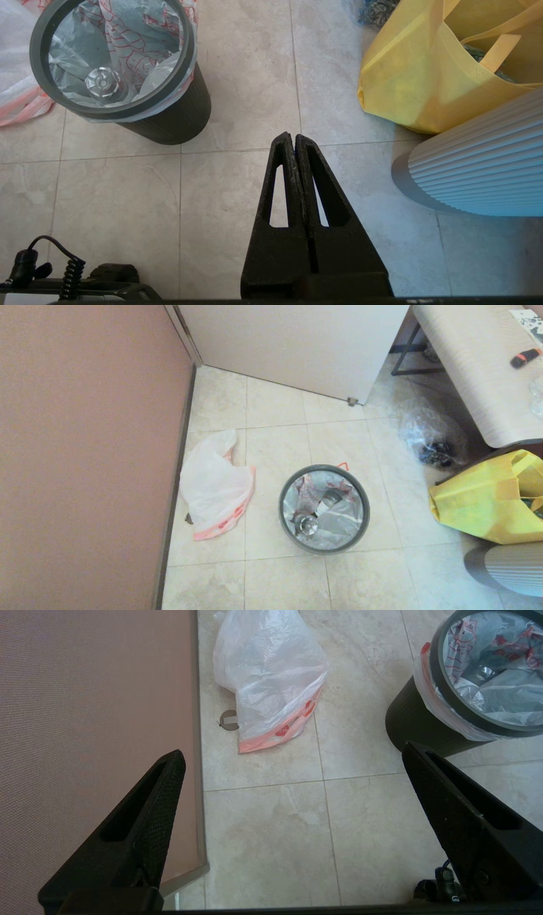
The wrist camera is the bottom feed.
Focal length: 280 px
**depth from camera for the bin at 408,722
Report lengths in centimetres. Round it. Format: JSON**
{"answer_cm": 61}

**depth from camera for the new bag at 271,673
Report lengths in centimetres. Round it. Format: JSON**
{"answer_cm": 63}

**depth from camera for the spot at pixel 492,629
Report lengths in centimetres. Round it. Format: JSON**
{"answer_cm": 50}

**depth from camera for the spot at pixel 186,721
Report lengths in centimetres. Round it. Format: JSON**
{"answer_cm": 61}

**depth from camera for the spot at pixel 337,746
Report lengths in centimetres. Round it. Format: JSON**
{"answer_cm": 71}

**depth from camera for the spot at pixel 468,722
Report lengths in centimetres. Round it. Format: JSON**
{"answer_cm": 45}

